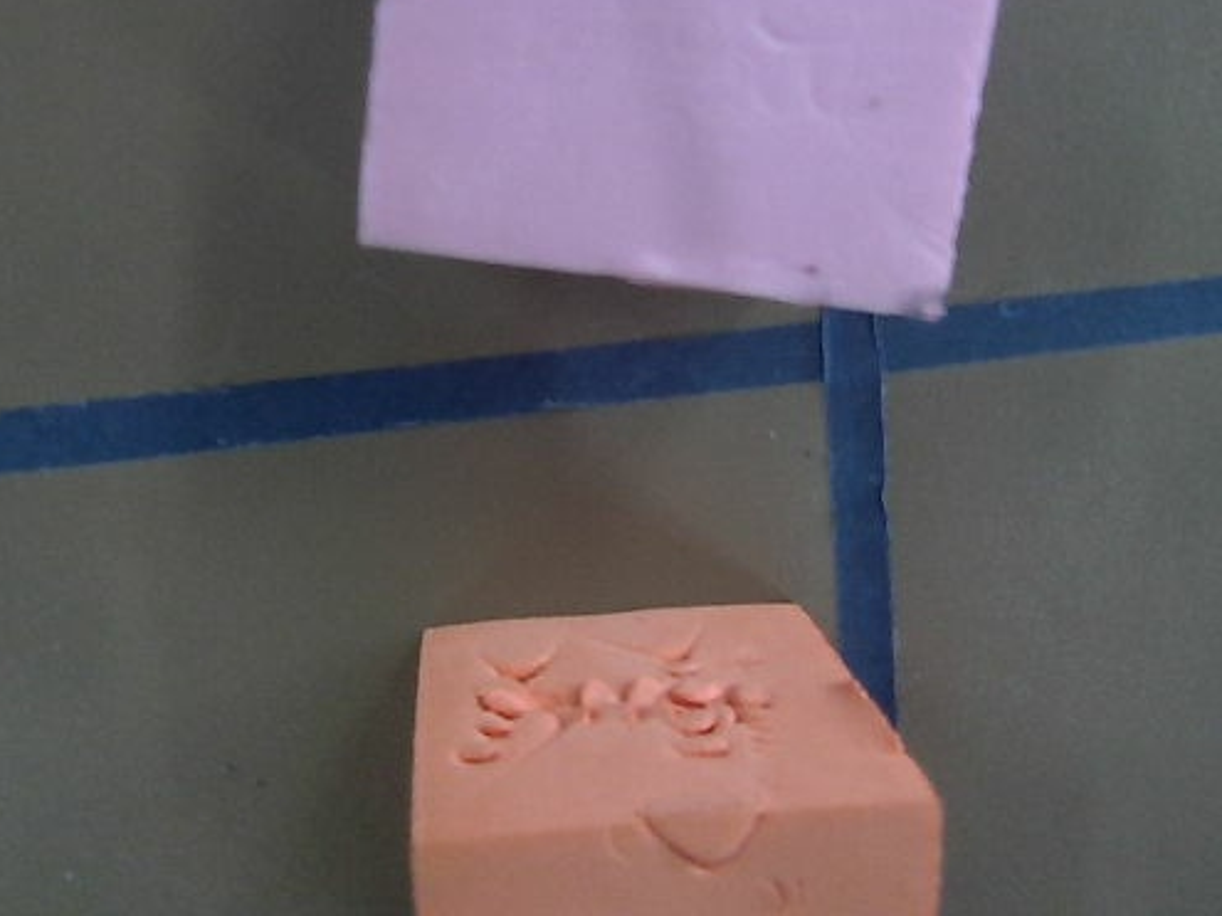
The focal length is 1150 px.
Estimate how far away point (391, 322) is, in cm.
18.0
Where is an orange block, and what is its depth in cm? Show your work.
Location: (672, 761)
Edges: (415, 760), (909, 760)
Span in pixels = 909 - 415 = 494 px
Physical span ≈ 6.1 cm
Depth = focal length × physical span / span in pixels = 1150 × 6.1 / 494 = 14.2 cm
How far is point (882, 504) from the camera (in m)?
0.196
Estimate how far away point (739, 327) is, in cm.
18.8
